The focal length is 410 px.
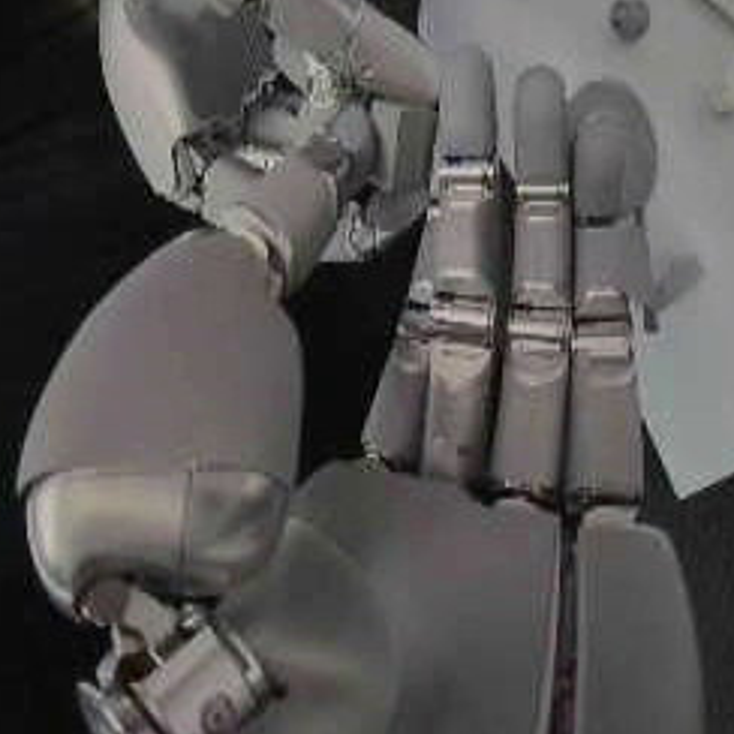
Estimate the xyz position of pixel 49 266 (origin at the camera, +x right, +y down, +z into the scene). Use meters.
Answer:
(-0.811, -0.159, 0.842)

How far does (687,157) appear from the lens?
0.445 feet

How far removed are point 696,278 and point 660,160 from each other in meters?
0.05

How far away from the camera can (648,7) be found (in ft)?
0.40

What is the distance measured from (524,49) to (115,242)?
1.00 meters

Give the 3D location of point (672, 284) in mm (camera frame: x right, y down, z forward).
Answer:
(135, -21, 151)

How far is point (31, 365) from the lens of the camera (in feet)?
2.37

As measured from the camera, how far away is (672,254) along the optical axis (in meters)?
0.16

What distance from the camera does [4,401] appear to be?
0.68 meters

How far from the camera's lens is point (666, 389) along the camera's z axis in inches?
7.50

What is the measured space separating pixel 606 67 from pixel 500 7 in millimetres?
96

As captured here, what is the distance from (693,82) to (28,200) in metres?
1.45

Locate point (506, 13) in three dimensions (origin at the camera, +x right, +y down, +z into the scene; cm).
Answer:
(9.5, -17.6, 21.2)

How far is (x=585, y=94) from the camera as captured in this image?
167 millimetres

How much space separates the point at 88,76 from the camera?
3.583 feet

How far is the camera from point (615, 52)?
15.0cm

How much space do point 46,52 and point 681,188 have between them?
1.65m

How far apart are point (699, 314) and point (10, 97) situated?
1824 mm
